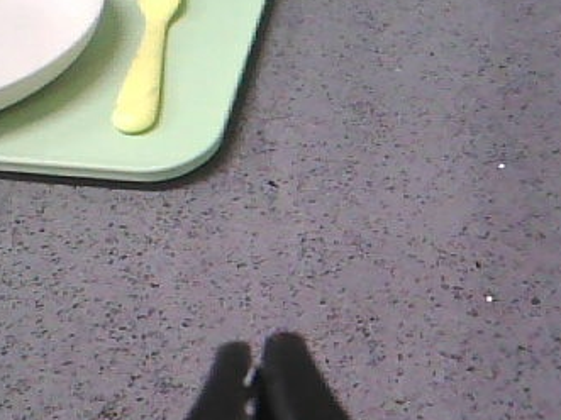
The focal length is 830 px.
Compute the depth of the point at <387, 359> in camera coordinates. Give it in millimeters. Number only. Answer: 313
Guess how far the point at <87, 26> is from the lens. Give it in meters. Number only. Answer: 0.434
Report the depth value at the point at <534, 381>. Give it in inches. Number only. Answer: 12.0
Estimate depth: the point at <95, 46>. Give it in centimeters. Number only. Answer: 47.2
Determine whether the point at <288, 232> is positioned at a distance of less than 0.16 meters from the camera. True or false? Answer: false
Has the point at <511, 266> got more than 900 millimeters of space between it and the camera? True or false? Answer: false
